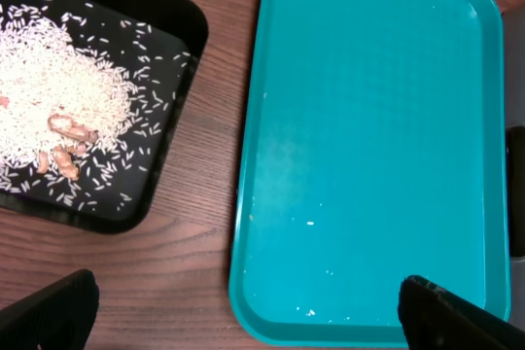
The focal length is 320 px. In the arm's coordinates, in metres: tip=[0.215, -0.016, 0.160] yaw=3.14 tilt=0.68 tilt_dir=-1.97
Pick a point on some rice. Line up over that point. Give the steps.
Rice: at (6, 108)
Spot straight below the gripper: (186, 248)
Error right in the image ≈ -0.133 m
Error up in the image ≈ 0.101 m
Image right, in the arm's axes = (cos(yaw), sin(yaw)) = (cos(3.14), sin(3.14)) = (-1.000, 0.002)
Image up, in the arm's axes = (-sin(yaw), cos(yaw)) = (-0.002, -1.000)
Move = error right × image right + error up × image up = -0.133 × (-1.000, 0.002) + 0.101 × (-0.002, -1.000) = (0.133, -0.101) m
Goal = tip + move = (0.215, -0.016) + (0.133, -0.101) = (0.348, -0.117) m
Length of the move = √(0.133² + (-0.101)²) = 0.167 m
Lined up already (within 0.02 m)? 0.167 ≥ 0.02, so no
